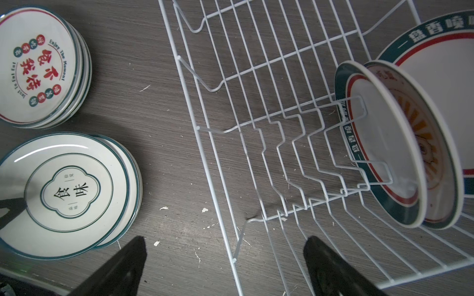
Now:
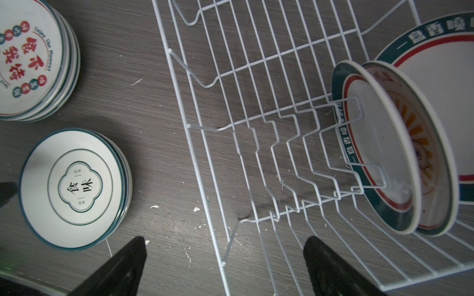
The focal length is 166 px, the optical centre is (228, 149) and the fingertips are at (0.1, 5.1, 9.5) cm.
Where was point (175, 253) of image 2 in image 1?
[185, 254]
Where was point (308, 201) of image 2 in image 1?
[315, 199]
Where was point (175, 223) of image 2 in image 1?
[184, 224]
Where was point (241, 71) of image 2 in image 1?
[245, 74]
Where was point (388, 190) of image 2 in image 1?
[394, 186]
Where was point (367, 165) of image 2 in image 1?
[373, 162]
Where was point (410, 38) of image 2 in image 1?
[410, 37]
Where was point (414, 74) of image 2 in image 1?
[416, 71]
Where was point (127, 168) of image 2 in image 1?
[138, 171]
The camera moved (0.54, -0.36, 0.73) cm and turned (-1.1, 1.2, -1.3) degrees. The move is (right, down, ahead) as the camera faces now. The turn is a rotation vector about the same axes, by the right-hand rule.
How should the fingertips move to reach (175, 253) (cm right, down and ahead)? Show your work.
Same point in image 1: (185, 254)
Lens distortion: small
With the camera's turn undone = (185, 254) rotated by (1.1, -1.2, 1.3) degrees = (179, 249)
Shift in x = 179 - 175 = 4 px, too small to triangulate
Estimated depth ≈ 29.5 cm
Right of the camera ≈ -9.3 cm
Down from the camera ≈ 17.3 cm
Offset = (right, down, depth) - fingertips = (-9.3, 17.3, 29.5) - (0.1, 5.1, 9.5) = (-9.4, 12.2, 20.0) cm
Between the fingers? no
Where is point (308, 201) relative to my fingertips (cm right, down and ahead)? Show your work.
Same point in image 1: (315, 199)
Lens distortion: small
With the camera's turn undone = (315, 199) rotated by (1.1, -1.2, 1.3) degrees = (309, 197)
Shift in y = 197 - 201 = -4 px, too small to triangulate
Estimated depth ≈ 24.0 cm
Right of the camera ≈ 11.7 cm
Down from the camera ≈ 7.0 cm
Offset = (right, down, depth) - fingertips = (11.7, 7.0, 24.0) - (0.1, 5.1, 9.5) = (11.6, 1.9, 14.5) cm
Between the fingers? no
